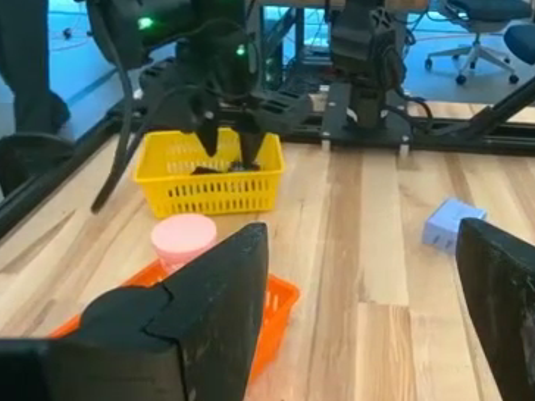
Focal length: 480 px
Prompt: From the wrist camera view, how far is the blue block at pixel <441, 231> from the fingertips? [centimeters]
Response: approx 37.5 centimeters

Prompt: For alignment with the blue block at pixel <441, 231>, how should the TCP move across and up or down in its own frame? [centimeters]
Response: Move 10.3 centimeters right and 16.9 centimeters down.

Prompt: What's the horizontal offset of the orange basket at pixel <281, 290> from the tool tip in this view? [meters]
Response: 0.043 meters left or so.

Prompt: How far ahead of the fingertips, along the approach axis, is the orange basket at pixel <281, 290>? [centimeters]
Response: That'd be 19.8 centimeters.

